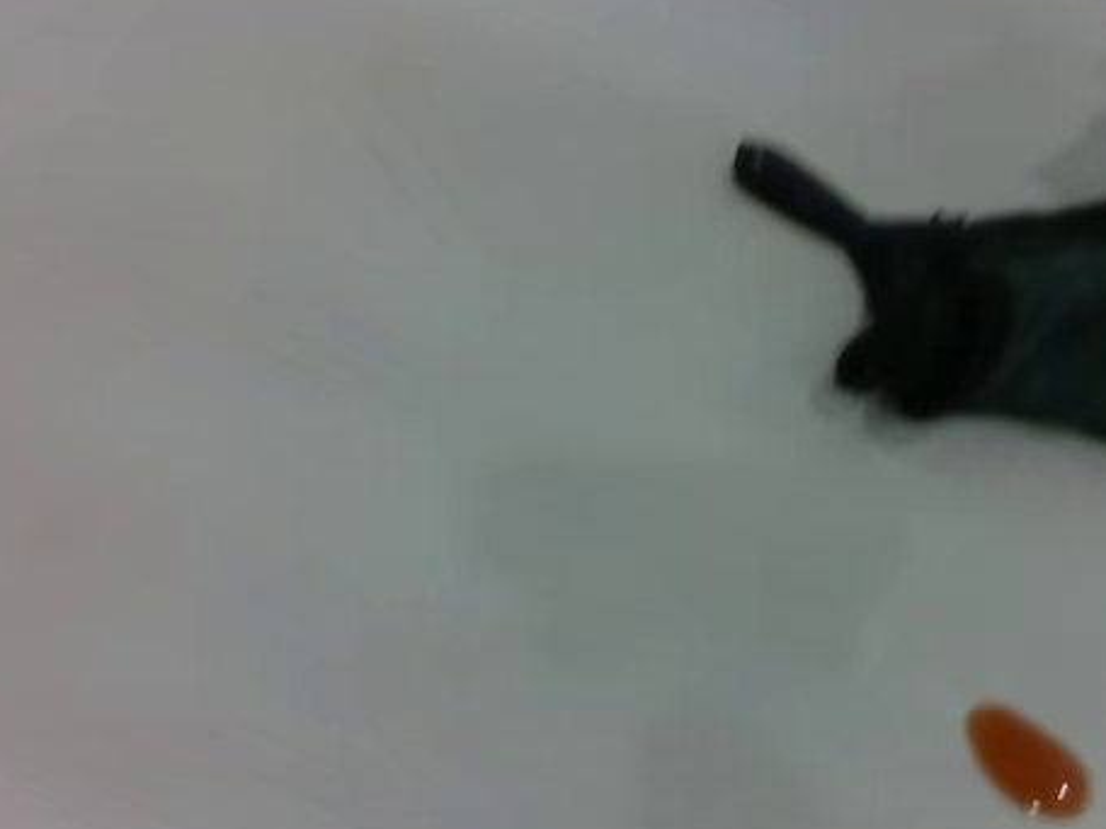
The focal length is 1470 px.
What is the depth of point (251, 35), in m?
0.456
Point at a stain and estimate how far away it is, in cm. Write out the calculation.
Position in the image: (1029, 762)
Edges: (969, 715), (1084, 811)
Apparent size = √((1084 - 969)² + (811 - 715)²) = 150 px
Real size ≈ 3.1 cm
Depth = focal length × real size / apparent size = 1470 × 3.1 / 150 = 30.4 cm
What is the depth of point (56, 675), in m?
0.308
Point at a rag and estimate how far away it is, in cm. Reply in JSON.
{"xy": [1049, 326], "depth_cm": 37.1}
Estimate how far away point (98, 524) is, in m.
0.334
